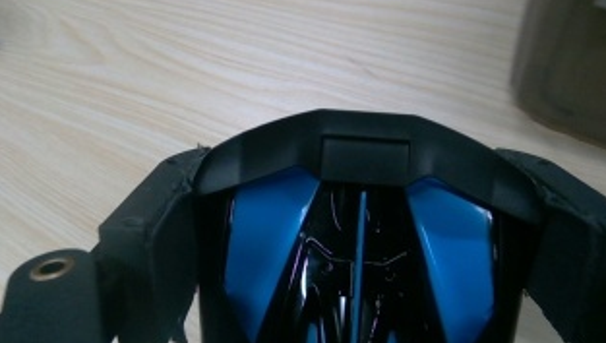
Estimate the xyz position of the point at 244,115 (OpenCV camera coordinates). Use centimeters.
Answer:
(-3.3, -3.2, 23.8)

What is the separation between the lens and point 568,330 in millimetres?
71

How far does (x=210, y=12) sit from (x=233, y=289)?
0.25 m

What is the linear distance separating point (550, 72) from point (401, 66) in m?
0.08

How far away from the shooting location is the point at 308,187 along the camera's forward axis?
7.6 cm

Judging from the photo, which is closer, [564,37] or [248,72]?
[564,37]

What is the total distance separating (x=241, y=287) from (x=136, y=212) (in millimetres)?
23

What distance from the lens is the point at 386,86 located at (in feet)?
0.76

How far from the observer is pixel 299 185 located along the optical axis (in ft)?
0.25

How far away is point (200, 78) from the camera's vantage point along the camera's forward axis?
258mm

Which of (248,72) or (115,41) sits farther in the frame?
(115,41)

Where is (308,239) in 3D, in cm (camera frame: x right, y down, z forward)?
(0.1, 1.2, 7.6)

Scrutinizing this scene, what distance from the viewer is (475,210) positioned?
0.07 m

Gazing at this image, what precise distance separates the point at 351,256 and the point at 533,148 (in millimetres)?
162

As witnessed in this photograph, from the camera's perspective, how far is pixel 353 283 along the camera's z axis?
0.247 ft

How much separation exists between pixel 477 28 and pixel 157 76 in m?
0.20

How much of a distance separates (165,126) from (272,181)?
0.18m

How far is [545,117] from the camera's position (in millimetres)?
206

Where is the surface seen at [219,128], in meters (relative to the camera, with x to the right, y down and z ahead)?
(-0.046, -0.024, 0.236)

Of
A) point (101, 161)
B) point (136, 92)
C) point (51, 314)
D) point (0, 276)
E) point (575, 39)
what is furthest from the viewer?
point (136, 92)

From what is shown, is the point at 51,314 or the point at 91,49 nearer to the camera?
the point at 51,314

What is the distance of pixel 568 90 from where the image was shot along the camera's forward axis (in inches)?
7.26

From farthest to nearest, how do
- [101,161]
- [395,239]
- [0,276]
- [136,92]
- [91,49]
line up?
[91,49]
[136,92]
[101,161]
[0,276]
[395,239]
